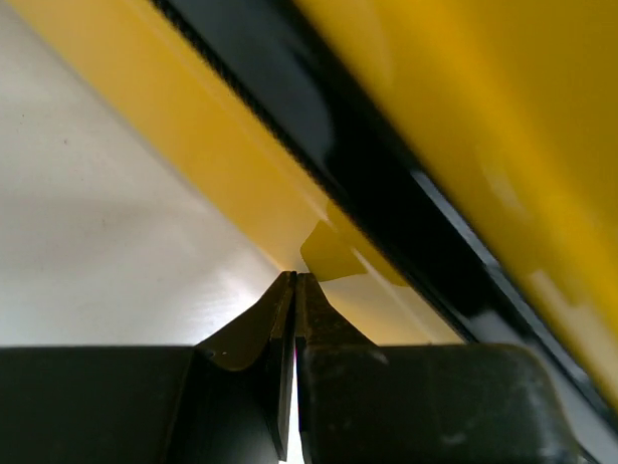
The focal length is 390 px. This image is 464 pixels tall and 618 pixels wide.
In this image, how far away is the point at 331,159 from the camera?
0.093m

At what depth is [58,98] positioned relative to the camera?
14.9 cm

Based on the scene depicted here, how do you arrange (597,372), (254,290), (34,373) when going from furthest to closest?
(254,290), (597,372), (34,373)

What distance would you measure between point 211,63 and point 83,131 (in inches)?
3.50

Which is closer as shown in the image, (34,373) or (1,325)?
(34,373)

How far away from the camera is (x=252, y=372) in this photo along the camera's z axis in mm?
57

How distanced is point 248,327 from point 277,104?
0.168 feet

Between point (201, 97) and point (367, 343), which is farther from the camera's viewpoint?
point (201, 97)

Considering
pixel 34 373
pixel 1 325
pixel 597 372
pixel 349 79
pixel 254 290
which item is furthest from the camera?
pixel 254 290

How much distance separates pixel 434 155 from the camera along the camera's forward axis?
82 millimetres

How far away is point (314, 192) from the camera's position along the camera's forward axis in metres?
0.105

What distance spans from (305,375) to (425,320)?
8.9 cm

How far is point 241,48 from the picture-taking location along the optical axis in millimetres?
85

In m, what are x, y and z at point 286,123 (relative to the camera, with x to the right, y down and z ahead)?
(-0.005, -0.025, 0.092)

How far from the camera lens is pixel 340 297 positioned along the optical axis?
0.141 m

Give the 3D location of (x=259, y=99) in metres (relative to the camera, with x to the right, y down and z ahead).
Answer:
(-0.011, -0.031, 0.092)

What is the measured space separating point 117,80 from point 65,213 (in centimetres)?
5.9

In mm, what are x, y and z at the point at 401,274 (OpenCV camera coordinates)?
(26, 12, 109)

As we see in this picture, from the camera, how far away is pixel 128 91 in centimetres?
12.1

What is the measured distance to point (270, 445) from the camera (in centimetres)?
8.3

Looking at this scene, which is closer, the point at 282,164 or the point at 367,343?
the point at 367,343

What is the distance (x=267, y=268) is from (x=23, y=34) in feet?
0.432
